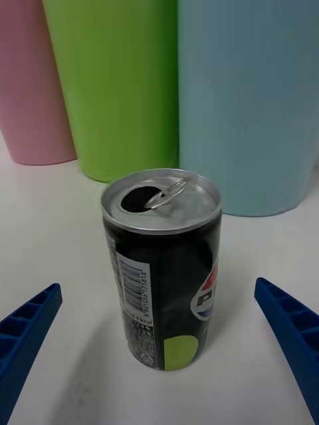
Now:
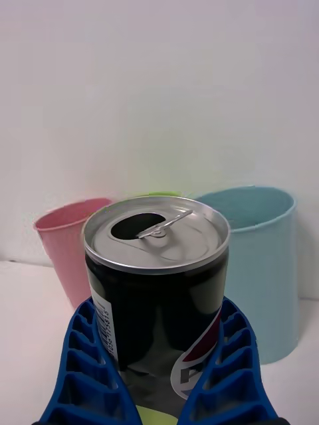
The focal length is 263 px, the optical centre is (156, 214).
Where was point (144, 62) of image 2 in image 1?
out of view
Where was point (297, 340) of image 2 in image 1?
[302, 199]
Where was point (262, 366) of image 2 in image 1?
[253, 220]
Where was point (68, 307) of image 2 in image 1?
[3, 154]
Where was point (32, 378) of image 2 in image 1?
out of view
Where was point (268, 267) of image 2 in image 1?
out of view
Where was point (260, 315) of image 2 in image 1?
[276, 134]
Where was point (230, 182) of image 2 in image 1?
out of view
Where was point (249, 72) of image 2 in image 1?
out of view
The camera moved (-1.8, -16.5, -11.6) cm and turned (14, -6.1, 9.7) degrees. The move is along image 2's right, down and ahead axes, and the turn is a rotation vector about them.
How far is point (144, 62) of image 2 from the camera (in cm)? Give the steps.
Same point in image 1: out of view, so can't triangulate
Depth by eye ≈ 43.1 cm
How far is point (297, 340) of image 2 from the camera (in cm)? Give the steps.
Same point in image 1: (302, 199)
Lens distortion: small
With the camera's turn undone = (302, 199) rotated by (-14, 6.1, -9.7) degrees = (342, 236)
Disparity in y = 236 - 340 = -104 px
Pixels from centre = 236 - 214 = 22 px
Depth = (focal length * move down - pixels from centre * move ahead) / disparity = (263 * (-16.5) - 22 * (-11.6)) / (-104) = (-4339.5 - (-255.2)) / (-104) = -4084.3 / (-104) = 39.3 cm
